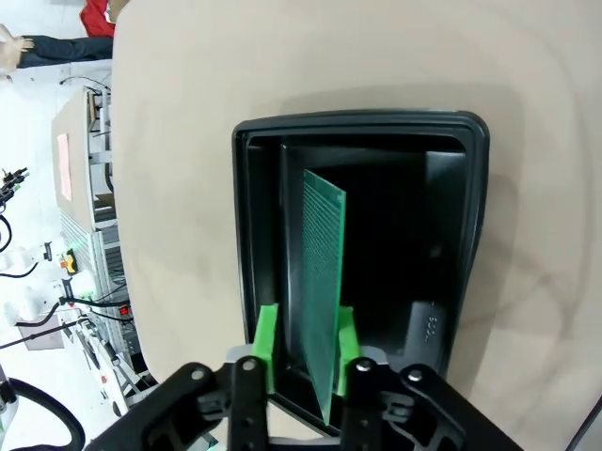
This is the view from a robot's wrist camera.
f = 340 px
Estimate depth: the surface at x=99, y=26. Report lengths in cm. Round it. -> 187
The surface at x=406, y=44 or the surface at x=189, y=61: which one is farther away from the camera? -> surface at x=189, y=61
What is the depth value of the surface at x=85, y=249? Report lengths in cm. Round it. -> 133
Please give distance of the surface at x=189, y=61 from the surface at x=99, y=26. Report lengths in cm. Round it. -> 258
